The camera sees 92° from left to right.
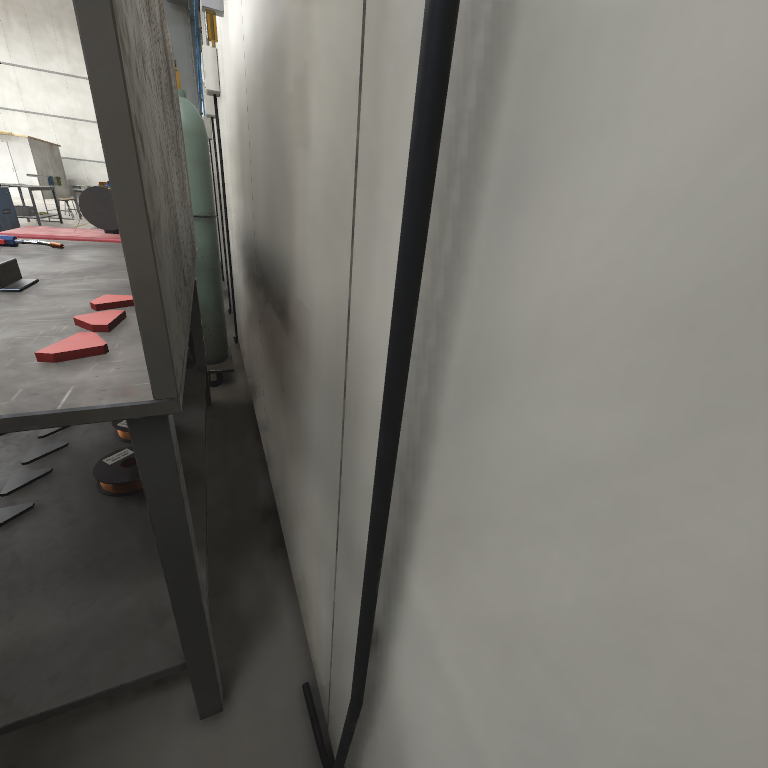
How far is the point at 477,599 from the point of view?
0.820ft

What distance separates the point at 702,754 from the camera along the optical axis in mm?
131

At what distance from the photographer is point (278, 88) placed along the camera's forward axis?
67.3 cm

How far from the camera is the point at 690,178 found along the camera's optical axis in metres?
0.118

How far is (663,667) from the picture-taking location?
14.1cm

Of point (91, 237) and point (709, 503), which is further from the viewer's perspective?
point (91, 237)

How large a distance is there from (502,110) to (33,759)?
1.355 m

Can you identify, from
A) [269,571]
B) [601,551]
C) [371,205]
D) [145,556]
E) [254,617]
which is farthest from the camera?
[269,571]

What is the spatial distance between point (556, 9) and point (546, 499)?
21.7cm

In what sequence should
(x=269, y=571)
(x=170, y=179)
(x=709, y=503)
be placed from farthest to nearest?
(x=269, y=571) → (x=170, y=179) → (x=709, y=503)

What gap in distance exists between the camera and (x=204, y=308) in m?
2.146

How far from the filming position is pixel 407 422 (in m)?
0.321

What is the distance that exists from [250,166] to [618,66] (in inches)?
50.74

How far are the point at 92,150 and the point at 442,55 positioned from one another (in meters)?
28.548

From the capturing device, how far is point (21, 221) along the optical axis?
8719mm

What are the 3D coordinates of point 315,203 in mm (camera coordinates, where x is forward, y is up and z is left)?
(522, 255, 97)

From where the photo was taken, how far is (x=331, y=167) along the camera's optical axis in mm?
442

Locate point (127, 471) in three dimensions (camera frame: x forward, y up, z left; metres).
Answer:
(1.178, -0.279, 0.817)

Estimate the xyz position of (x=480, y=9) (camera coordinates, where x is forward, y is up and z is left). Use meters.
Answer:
(0.194, 0.197, -0.051)

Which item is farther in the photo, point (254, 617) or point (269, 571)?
point (269, 571)

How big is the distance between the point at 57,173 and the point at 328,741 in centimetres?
2588.4

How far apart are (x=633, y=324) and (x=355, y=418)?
0.344m

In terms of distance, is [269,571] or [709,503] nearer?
[709,503]
